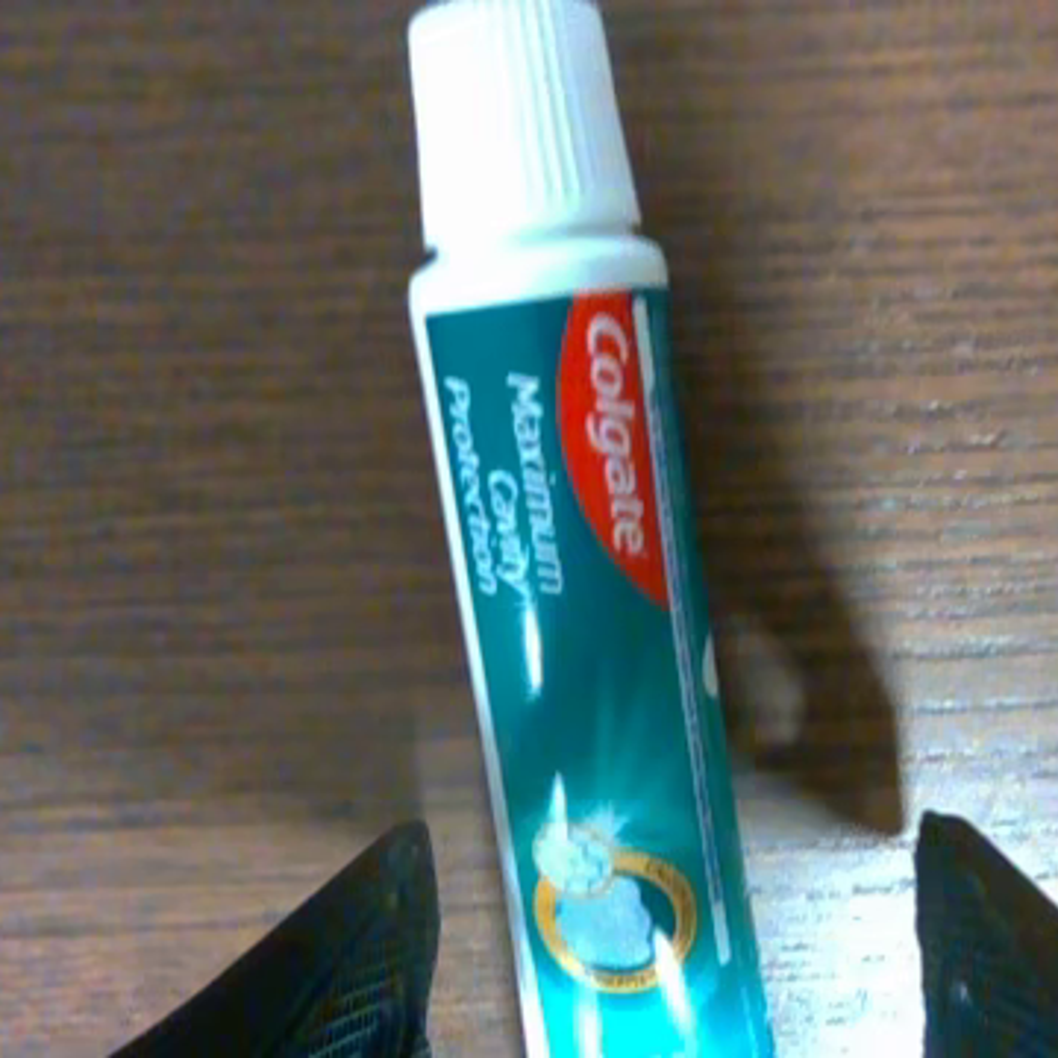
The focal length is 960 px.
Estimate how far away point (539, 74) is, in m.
0.074
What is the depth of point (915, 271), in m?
0.095
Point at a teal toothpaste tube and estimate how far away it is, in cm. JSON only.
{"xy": [568, 559], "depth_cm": 7.6}
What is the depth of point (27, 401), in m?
0.096
